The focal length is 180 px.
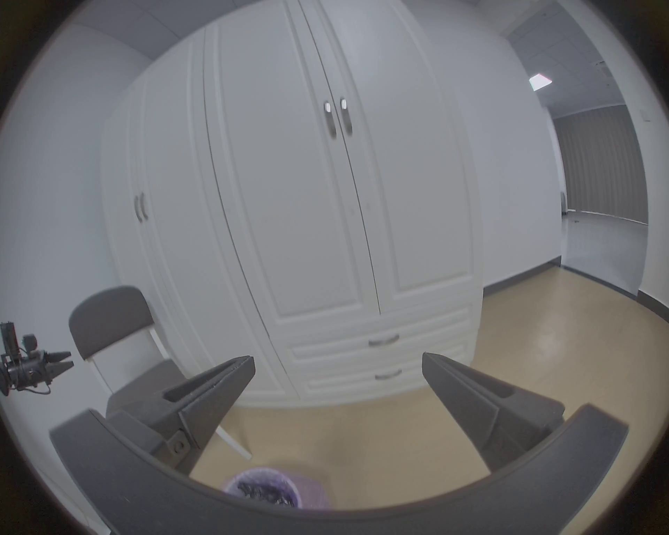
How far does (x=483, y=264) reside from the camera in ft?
1.708

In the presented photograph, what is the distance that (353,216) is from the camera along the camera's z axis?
49.3 cm

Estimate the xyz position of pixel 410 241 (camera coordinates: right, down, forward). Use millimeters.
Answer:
(224, -80, 510)

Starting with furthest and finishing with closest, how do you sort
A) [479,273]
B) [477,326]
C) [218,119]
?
[477,326]
[479,273]
[218,119]

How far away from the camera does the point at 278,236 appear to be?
51.2cm

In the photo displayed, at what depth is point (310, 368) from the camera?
643 millimetres

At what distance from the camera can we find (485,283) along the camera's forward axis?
111.5 centimetres

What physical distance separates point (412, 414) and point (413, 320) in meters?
0.421

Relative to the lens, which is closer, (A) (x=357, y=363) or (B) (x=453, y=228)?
(B) (x=453, y=228)

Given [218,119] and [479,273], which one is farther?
[479,273]

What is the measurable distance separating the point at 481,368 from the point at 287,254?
989 mm

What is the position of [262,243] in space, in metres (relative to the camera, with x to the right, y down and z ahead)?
(-0.216, -0.072, 0.518)

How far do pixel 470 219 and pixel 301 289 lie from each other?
58.3 centimetres

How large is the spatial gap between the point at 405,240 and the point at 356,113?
0.393 meters

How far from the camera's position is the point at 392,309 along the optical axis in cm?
56.9

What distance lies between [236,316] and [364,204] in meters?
0.572

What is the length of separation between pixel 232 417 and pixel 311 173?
1.162m

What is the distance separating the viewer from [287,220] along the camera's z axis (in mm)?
498

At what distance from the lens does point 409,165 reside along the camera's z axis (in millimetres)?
449

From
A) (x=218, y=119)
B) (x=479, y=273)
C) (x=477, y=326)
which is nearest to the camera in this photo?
(x=218, y=119)

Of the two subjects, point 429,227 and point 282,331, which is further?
point 282,331

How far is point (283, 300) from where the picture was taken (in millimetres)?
567

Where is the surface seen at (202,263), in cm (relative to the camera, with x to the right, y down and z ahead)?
(-45.5, -1.4, 53.6)
